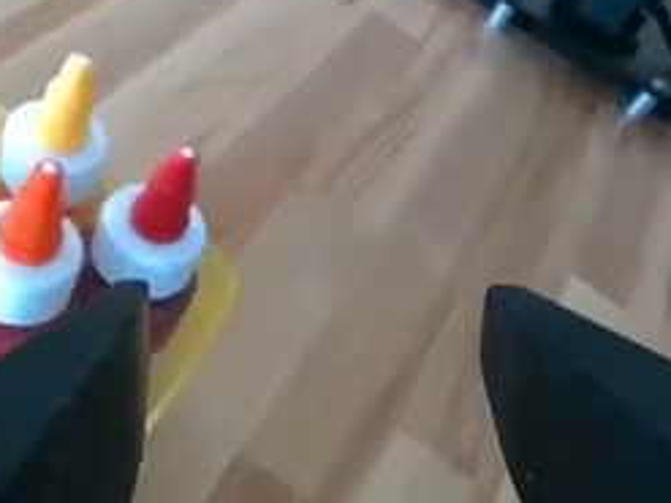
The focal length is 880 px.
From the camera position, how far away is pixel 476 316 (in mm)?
401

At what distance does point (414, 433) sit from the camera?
1.131 ft

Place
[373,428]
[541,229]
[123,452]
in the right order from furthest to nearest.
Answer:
1. [541,229]
2. [373,428]
3. [123,452]

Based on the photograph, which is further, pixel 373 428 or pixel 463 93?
pixel 463 93

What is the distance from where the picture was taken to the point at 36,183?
18.5cm

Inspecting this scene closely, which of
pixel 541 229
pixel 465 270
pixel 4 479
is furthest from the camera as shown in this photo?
pixel 541 229

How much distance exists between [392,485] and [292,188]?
0.466 ft

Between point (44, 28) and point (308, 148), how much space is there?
139 millimetres

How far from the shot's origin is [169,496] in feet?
0.937

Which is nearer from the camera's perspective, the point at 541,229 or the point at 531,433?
the point at 531,433

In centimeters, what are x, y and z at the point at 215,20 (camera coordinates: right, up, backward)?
(-6.5, 12.5, -46.4)

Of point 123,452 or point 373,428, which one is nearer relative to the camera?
point 123,452

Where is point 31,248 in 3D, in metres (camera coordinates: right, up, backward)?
(-0.069, 0.001, -0.193)

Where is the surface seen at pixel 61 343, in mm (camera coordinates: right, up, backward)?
(-27, -9, -84)

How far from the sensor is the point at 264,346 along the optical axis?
0.340 metres

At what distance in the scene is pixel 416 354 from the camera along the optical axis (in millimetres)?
371

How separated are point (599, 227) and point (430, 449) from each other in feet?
0.654

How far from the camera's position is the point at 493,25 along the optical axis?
586mm

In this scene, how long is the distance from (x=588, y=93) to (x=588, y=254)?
0.524 feet

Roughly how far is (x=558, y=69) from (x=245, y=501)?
39.7 centimetres

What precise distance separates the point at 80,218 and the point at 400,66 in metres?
0.316

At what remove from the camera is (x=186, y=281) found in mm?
227

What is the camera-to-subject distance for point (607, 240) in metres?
0.482
